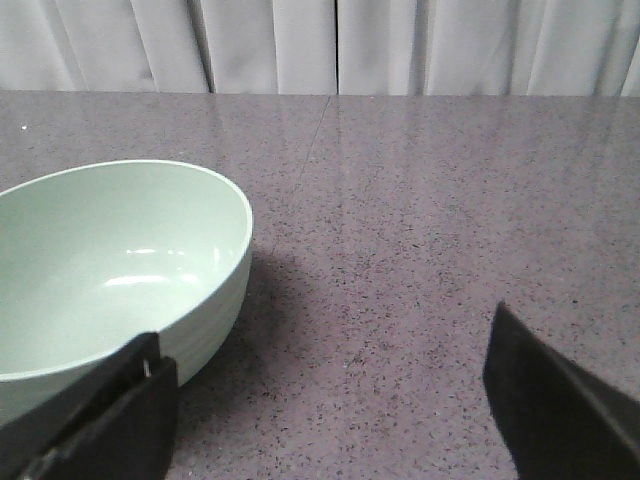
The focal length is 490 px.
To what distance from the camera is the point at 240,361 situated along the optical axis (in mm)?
330

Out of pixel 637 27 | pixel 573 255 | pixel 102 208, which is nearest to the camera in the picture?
pixel 102 208

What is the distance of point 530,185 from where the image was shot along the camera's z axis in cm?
49.3

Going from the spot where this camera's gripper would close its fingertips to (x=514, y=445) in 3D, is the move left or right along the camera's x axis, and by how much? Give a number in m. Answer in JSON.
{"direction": "right", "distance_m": 0.037}

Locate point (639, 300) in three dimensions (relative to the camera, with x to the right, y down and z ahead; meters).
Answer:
(0.233, 0.052, 0.358)

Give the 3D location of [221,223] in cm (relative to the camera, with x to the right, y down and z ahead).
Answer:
(-6.7, -0.4, 34.8)

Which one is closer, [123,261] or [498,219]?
[123,261]

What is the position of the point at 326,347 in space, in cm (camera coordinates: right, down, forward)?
(0.7, 8.1, 33.6)

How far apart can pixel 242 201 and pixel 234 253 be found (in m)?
0.04

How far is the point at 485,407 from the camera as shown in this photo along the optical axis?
29.4 centimetres

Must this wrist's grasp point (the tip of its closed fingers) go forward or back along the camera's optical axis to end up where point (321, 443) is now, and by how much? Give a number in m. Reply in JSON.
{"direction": "forward", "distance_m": 0.164}

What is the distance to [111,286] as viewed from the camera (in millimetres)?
373

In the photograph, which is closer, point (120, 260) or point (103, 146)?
point (120, 260)

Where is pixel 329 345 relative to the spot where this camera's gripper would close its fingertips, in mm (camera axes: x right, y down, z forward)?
(6, 48, 221)

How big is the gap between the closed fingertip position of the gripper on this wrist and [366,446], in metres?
0.19

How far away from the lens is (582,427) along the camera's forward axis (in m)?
0.08

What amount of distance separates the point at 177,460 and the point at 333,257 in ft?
0.65

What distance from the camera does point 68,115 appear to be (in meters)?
0.71

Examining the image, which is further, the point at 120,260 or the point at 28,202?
the point at 120,260

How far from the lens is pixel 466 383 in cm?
30.8

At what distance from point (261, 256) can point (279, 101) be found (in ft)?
1.18

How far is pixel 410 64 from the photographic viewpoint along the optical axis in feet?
2.23

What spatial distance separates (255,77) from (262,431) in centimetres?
56.8

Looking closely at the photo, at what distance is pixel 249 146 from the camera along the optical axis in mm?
598

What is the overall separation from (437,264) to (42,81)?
28.12 inches

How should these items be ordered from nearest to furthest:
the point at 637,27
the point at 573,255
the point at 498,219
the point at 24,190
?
the point at 24,190 → the point at 573,255 → the point at 498,219 → the point at 637,27

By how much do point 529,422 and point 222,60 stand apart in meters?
0.71
